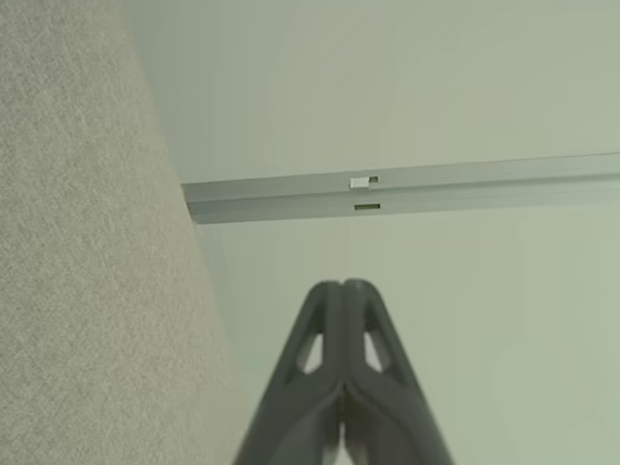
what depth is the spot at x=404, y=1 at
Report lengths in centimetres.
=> Roughly 62.7 centimetres.
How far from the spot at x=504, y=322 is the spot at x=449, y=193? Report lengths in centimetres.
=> Roughly 26.0 centimetres.
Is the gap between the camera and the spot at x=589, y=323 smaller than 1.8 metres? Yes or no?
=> Yes.
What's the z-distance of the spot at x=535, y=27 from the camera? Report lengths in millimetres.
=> Roughly 632 millimetres.
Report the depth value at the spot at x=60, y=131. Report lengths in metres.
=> Roughly 0.265 metres.
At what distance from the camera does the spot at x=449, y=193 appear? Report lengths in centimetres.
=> Roughly 76.2 centimetres.
